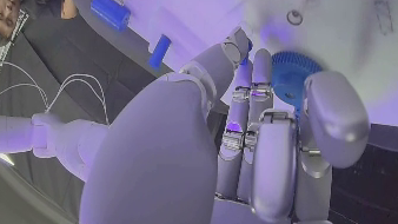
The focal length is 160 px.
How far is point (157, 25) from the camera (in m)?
0.209
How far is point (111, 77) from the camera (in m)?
1.158
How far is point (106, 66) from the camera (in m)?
1.154
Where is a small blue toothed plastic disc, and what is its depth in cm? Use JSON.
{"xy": [292, 74], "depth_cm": 11.1}
